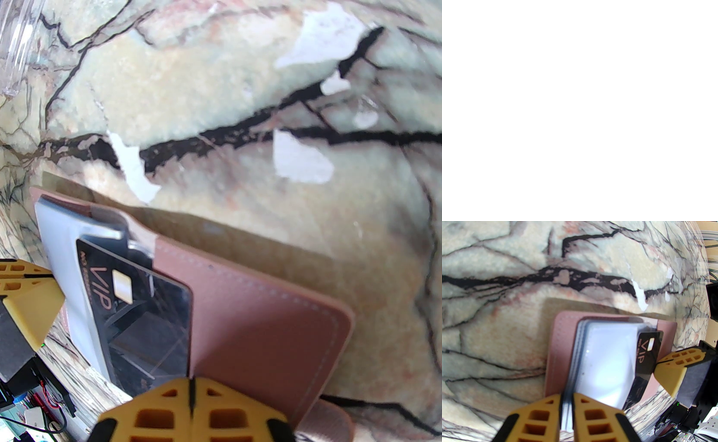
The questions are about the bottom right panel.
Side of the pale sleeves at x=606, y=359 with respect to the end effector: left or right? Right
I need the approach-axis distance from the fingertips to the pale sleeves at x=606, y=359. 0.008 meters
